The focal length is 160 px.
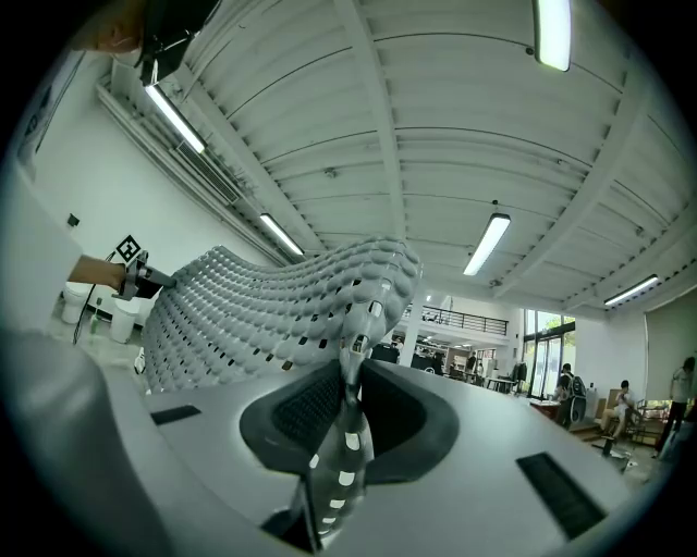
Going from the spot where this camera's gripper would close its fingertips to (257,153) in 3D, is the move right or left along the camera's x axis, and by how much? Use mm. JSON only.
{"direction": "left", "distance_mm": 1175}

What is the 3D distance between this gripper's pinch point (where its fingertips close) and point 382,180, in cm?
187.7

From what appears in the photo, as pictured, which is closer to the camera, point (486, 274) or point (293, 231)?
point (486, 274)

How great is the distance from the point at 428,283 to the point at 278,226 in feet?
9.826

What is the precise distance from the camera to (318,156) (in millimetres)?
1492

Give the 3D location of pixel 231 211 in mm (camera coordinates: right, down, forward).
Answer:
(-2439, -1362, 2716)

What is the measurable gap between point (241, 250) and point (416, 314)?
389.7 centimetres

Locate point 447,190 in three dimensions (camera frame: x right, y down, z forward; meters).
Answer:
(0.962, -0.900, 1.413)

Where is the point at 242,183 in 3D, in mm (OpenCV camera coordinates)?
(-1745, -1519, 2083)

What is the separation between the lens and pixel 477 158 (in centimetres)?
98.7

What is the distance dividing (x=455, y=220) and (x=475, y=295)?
190.6 centimetres

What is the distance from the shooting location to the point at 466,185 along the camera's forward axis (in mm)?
1263

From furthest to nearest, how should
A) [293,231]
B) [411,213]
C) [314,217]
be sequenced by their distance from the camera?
[293,231], [314,217], [411,213]

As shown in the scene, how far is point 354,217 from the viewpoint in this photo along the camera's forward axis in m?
2.292

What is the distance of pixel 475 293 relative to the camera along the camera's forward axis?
2801 millimetres

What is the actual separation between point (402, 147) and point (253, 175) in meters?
1.798

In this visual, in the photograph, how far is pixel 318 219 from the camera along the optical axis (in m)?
2.581

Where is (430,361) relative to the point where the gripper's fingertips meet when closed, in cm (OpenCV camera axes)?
(152.0, 155.3, 269.2)

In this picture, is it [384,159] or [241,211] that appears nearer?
[384,159]

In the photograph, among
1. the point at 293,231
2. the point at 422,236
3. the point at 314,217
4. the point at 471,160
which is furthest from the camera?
the point at 293,231

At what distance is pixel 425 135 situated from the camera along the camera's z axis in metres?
1.008

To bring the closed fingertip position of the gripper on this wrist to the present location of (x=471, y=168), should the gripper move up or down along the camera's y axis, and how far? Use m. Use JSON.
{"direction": "up", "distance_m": 1.039}

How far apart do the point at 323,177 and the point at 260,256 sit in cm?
270.3

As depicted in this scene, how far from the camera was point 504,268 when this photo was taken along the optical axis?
206.2 cm

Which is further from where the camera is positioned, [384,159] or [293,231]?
[293,231]

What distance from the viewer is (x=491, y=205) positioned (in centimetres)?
131.1

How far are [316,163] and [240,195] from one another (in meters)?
1.517
